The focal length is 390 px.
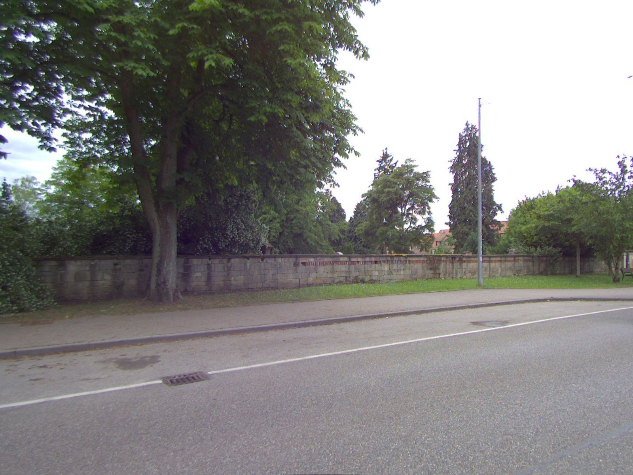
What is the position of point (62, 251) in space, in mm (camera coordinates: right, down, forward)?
(-7930, 439, 12404)

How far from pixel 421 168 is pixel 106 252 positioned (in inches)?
1892

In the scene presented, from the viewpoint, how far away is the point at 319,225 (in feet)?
128

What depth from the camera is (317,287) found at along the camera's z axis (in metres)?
14.7

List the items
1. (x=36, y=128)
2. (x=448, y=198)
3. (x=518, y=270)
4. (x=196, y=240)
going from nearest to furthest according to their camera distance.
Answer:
(x=36, y=128) → (x=196, y=240) → (x=518, y=270) → (x=448, y=198)

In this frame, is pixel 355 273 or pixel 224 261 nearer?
pixel 224 261

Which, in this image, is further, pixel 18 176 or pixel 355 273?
pixel 18 176

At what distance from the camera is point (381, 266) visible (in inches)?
727

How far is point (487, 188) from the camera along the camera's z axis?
51533 millimetres

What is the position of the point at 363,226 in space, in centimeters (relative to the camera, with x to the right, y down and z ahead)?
(673, -152, 5569)

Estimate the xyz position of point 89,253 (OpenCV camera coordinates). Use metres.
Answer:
(-7.03, 0.48, 12.28)

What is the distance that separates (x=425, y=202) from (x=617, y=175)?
114 ft

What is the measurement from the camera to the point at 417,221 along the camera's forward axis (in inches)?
2367

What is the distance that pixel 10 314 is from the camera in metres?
9.24

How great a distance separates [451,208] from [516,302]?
146 feet

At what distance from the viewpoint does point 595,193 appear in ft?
65.7

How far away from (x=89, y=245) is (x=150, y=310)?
222 inches

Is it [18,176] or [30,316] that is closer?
[30,316]

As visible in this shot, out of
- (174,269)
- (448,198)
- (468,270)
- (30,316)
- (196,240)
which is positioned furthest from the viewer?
(448,198)

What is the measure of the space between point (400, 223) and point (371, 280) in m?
35.3

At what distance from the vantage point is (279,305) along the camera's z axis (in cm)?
1083

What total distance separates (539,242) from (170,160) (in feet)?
86.8

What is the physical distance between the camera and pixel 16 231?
10053 mm
